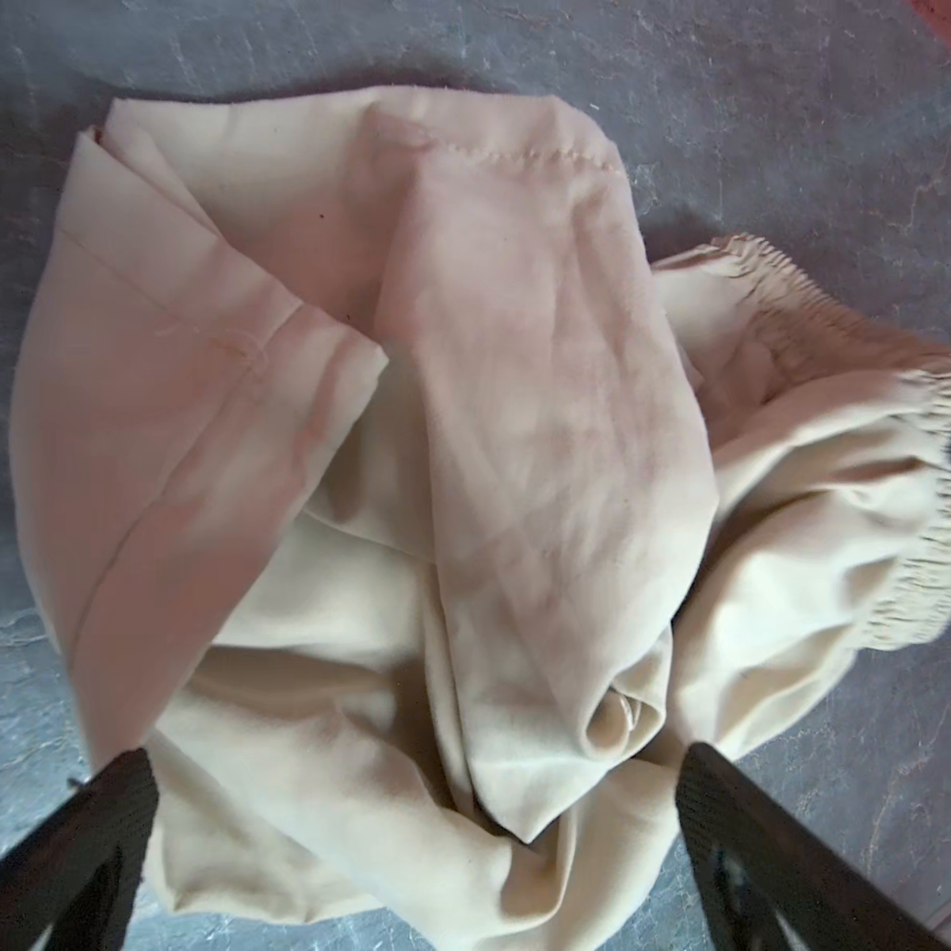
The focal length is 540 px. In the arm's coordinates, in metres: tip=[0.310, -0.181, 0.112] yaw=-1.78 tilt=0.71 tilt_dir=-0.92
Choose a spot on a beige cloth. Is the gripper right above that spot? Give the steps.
Beige cloth: pixel (370, 387)
Spot straight below the gripper: (290, 669)
Gap right in the picture ≈ 0.006 m
Gap up in the picture ≈ 0.072 m
Picture right, in the arm's axes = (cos(yaw), sin(yaw)) = (cos(-1.78), sin(-1.78)) = (-0.208, -0.978)
Picture up, in the arm's axes = (-sin(yaw), cos(yaw)) = (0.978, -0.208)
Move = gap right × picture right + gap up × picture up = 0.006 × (-0.208, -0.978) + 0.072 × (0.978, -0.208) = (0.069, -0.021) m
Goal = tip + move = (0.310, -0.181) + (0.069, -0.021) = (0.379, -0.202) m
Length of the move = √(0.069² + (-0.021)²) = 0.072 m
Lined up (within 0.02 m)? 0.072 ≥ 0.02, so no
